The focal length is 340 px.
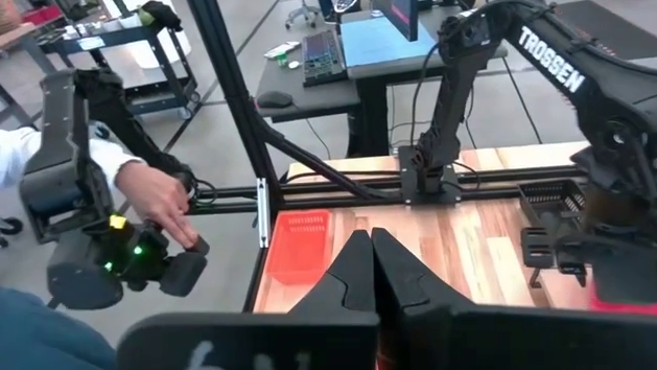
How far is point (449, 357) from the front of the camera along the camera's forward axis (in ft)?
0.149

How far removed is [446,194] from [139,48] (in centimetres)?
386.0

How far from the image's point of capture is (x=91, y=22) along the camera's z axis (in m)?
3.225

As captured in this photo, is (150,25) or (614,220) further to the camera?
(150,25)

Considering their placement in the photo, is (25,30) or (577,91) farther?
(25,30)

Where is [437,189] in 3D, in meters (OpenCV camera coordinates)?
(0.246, 0.011, 0.760)

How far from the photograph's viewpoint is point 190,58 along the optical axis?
13.430ft

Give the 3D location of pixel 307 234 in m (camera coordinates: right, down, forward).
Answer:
(-0.047, 0.113, 0.769)

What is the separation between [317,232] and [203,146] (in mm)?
2436

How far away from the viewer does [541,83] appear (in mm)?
2617

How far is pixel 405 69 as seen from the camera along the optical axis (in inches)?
39.39

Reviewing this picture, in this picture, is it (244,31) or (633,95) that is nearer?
(633,95)

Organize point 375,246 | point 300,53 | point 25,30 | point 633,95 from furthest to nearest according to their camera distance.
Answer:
point 25,30, point 300,53, point 633,95, point 375,246

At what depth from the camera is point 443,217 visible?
733mm

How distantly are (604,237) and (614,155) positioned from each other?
4.09 inches

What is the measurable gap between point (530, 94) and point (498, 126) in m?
0.502

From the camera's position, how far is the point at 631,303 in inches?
13.04

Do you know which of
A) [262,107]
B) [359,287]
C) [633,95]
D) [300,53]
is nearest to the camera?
[359,287]

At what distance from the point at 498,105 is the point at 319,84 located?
185.8 centimetres

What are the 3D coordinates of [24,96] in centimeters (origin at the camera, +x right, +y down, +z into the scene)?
(-318.6, -92.4, 354.2)

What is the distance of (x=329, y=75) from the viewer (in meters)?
1.174

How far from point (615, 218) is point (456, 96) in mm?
288

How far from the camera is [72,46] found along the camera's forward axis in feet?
10.407
